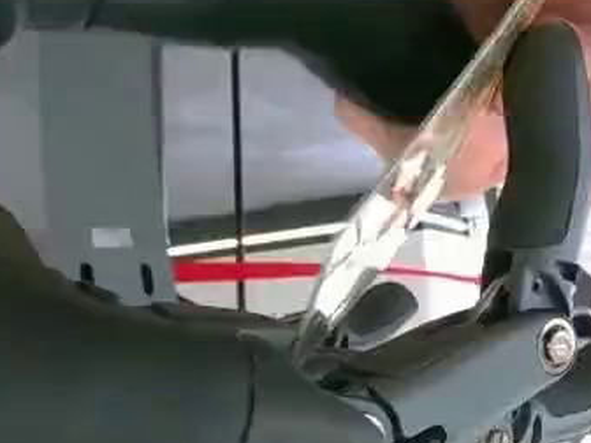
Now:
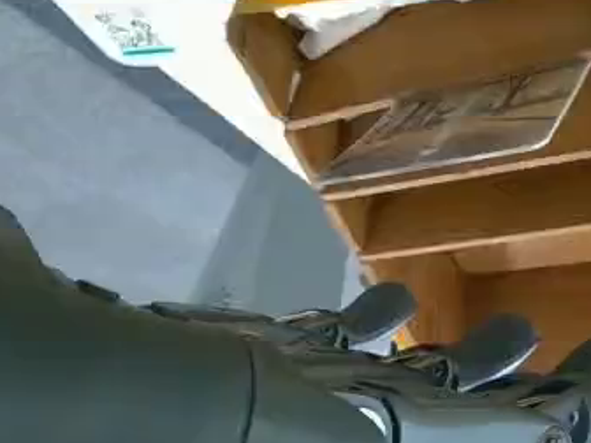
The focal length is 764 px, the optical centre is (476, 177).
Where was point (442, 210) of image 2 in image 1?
out of view
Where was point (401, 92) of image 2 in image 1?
out of view
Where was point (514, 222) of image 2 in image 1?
out of view
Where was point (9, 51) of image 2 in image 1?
out of view
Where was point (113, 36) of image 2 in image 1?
out of view
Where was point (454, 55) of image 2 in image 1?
out of view
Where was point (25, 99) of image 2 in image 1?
out of view
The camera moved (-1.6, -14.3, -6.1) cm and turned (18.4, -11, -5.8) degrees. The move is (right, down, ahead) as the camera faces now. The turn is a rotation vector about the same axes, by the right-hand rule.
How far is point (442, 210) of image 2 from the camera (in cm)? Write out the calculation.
Same point in image 1: out of view, so can't triangulate
Depth: about 24.1 cm
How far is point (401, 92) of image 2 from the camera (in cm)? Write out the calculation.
Same point in image 1: out of view, so can't triangulate
Depth: about 20.4 cm
